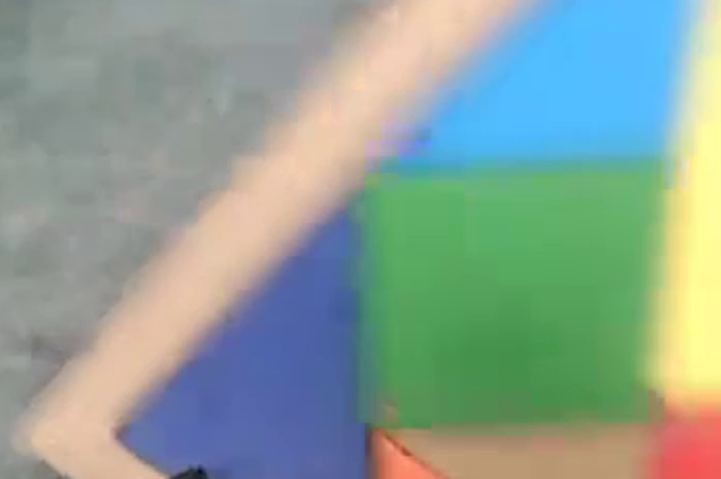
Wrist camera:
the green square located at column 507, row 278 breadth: 3.6 cm
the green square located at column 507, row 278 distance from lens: 11.7 cm
